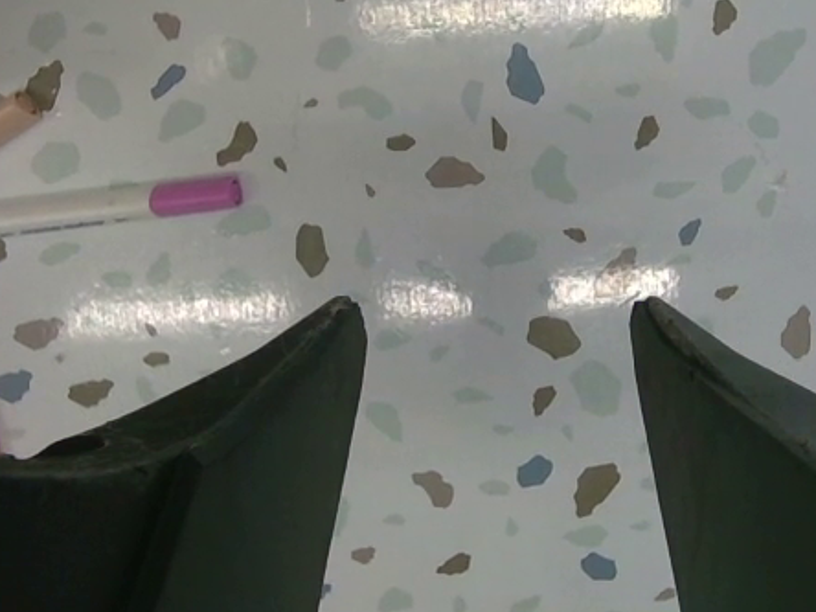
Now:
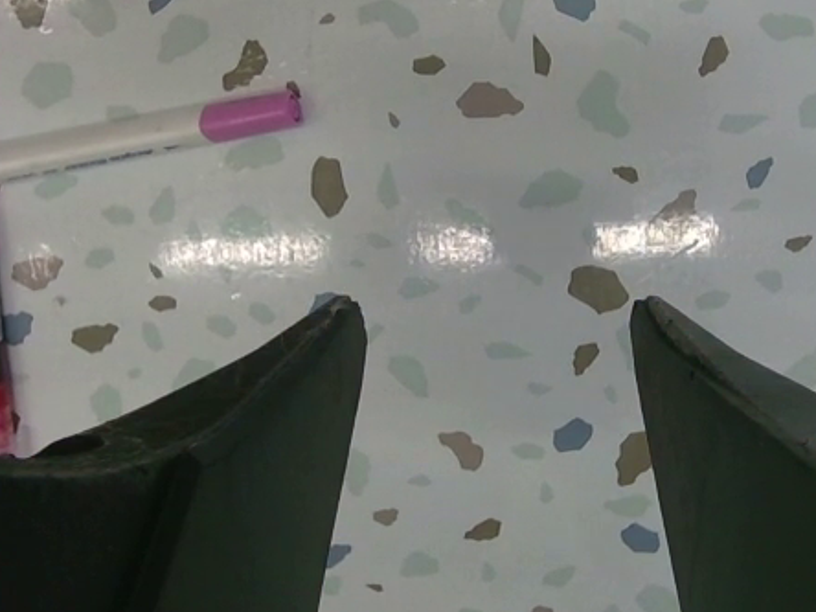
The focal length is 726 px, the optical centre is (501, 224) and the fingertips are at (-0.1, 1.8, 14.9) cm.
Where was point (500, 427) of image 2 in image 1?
[469, 465]
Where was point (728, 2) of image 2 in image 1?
[657, 87]
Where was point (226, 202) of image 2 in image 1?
[218, 265]
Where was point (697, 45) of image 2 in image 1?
[632, 123]
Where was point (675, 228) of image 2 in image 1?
[619, 282]
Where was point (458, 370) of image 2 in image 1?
[429, 414]
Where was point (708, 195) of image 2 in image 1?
[646, 252]
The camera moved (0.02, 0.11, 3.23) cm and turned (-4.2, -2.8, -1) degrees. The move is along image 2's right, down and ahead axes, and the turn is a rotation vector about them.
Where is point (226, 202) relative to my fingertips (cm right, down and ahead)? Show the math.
Same point in image 1: (218, 265)
Lens distortion: small
Without the rotation = (218, 265) rotated by (4.2, 2.8, 1) degrees = (258, 207)
Parallax in x = 258 - 226 = 32 px
Pixels from centre = 258 - 501 = -243 px
Depth = (focal length · move right - pixels from centre · move ahead) / parallax = (726 · 0.02 - (-243) · 3.23) / 32 = (14.52 - (-784.89)) / 32 = 799.41 / 32 = 25.0 cm
Right of the camera = (x - centre x) · depth / focal length = (226 - 501) · 25.0 / 726 = -9.5 cm
Down from the camera = (y - centre y) · depth / focal length = (202 - 224) · 25.0 / 726 = -0.8 cm
Offset = (right, down, depth) - fingertips = (-9.5, -0.8, 25.0) - (-0.1, 1.8, 14.9) = (-9.4, -2.6, 10.1) cm
Would closing now pinch that exact spot? no
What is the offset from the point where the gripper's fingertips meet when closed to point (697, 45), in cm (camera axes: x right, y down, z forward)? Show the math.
Same point in image 1: (632, 123)
Lens distortion: small
Without the rotation = (632, 123) rotated by (4.2, 2.8, 1) degrees = (673, 69)
Parallax in x = 673 - 697 = -24 px
Pixels from centre = 673 - 501 = 172 px
Depth = (focal length · move right - pixels from centre · move ahead) / parallax = (726 · 0.02 - 172 · 3.23) / (-24) = (14.52 - 555.56) / (-24) = -541.04 / (-24) = 22.5 cm
Right of the camera = (x - centre x) · depth / focal length = (697 - 501) · 22.5 / 726 = 6.1 cm
Down from the camera = (y - centre y) · depth / focal length = (45 - 224) · 22.5 / 726 = -5.5 cm
Offset = (right, down, depth) - fingertips = (6.1, -5.5, 22.5) - (-0.1, 1.8, 14.9) = (6.2, -7.3, 7.6) cm
Would closing now pinch that exact spot? no
